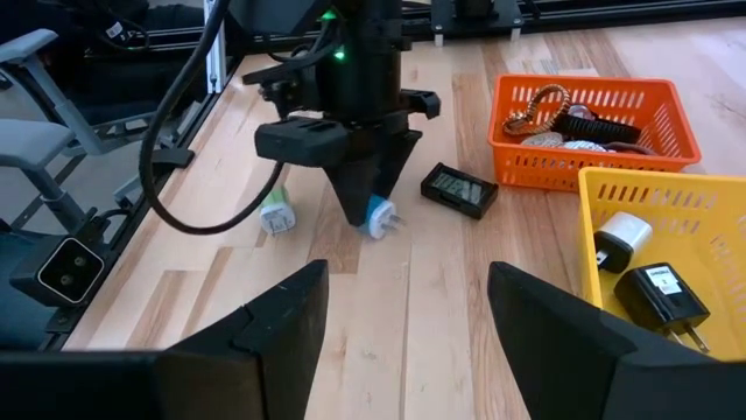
How far does the hand have to reach forward to get level with the black adapter located at column 664, row 307?
0.099 m
Based on this wrist cam shot, is the yellow basket located at column 690, row 205 left of where the TCP is now?
no
How far to the side of the end effector does the red basket located at column 638, row 103 lie?
right 0.233 m
